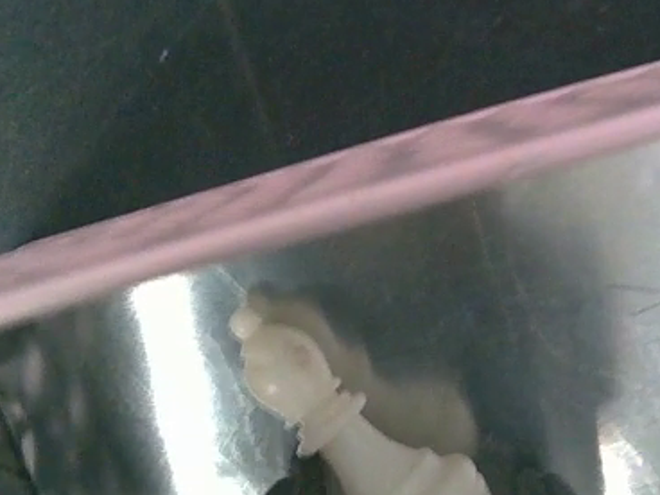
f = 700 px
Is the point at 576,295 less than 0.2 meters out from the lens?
yes
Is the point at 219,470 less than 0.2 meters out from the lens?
yes
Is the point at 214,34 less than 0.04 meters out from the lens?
no
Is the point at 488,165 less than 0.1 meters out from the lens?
yes
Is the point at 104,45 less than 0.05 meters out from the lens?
no
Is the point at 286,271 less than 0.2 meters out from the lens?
yes
